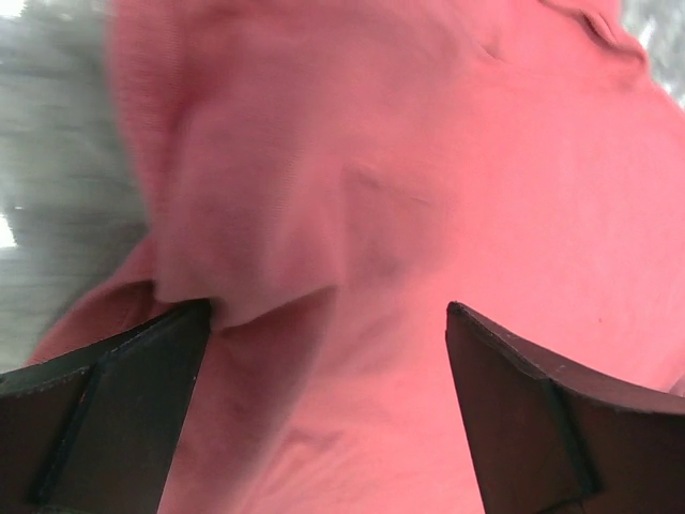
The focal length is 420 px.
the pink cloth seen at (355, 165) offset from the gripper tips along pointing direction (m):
0.043
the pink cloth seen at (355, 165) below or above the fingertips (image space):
above
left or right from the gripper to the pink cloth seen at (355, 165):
right
